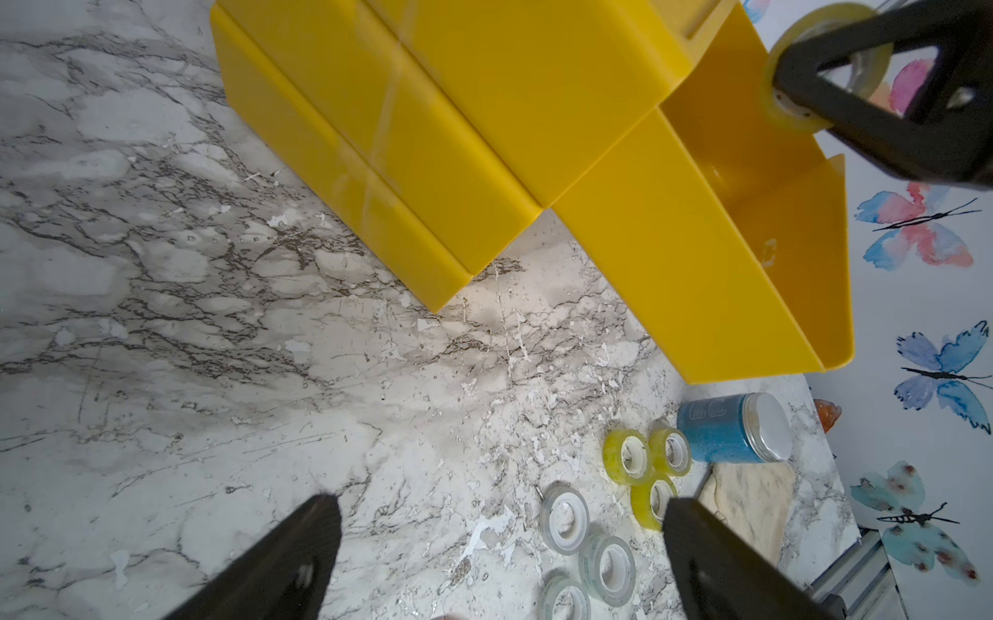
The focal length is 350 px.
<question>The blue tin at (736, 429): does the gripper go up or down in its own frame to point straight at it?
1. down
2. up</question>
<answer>1</answer>
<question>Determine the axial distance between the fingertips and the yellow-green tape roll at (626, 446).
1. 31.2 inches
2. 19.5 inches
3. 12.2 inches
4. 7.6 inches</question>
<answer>4</answer>
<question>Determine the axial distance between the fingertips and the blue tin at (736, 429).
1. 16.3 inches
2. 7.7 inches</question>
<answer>2</answer>
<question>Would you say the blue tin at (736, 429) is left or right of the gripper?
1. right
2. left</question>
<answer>1</answer>
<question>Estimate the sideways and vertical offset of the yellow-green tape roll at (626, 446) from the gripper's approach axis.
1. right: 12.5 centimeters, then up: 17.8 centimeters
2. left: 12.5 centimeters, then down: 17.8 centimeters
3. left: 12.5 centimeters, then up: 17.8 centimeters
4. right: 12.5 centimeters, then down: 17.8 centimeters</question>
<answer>4</answer>
